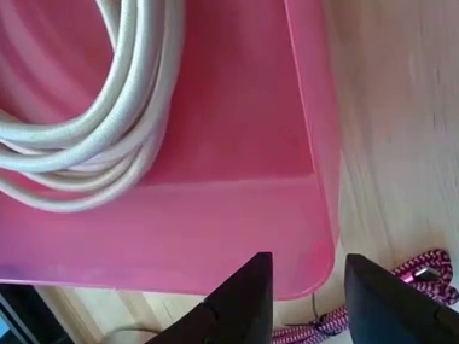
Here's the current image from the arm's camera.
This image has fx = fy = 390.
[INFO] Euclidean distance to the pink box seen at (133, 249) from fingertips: 10.0 centimetres
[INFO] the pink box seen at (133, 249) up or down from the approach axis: down
